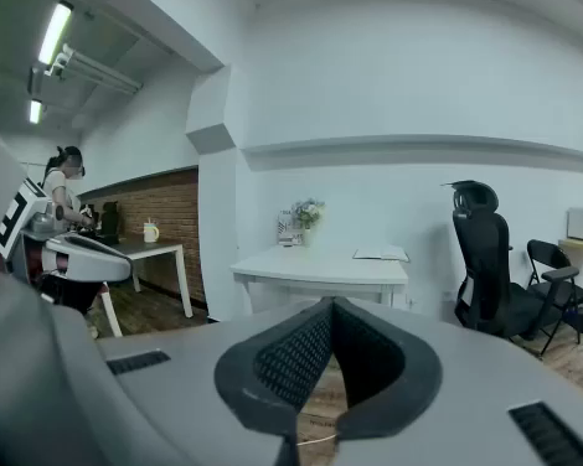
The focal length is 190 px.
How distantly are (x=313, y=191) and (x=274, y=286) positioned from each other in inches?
33.25

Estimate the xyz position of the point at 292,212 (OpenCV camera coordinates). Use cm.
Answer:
(0.3, -14.8, 137.3)

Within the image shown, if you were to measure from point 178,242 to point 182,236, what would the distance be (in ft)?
0.475

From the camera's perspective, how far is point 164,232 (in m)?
2.113

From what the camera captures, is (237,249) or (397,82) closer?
(397,82)

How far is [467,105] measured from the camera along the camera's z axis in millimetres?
694

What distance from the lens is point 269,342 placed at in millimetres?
72

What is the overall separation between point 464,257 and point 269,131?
60.61 inches

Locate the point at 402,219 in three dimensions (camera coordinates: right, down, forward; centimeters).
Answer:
(74.1, -7.2, 111.3)

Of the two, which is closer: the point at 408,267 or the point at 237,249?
the point at 408,267

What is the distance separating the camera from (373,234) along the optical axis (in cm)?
120.3

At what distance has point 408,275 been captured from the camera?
114.2 cm

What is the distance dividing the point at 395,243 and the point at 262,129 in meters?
1.258

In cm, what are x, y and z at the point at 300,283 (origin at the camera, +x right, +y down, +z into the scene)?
(3.6, 21.5, 80.4)

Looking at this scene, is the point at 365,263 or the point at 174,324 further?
the point at 174,324

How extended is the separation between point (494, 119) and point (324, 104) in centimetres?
119.2

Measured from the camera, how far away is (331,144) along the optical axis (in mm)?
1207

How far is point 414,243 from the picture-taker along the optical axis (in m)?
1.099

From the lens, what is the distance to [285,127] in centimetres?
118.6

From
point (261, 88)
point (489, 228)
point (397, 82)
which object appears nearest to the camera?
point (489, 228)

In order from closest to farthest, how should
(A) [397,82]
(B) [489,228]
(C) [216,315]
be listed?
(B) [489,228] < (A) [397,82] < (C) [216,315]

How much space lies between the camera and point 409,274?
113.7cm

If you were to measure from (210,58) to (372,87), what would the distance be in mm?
1264
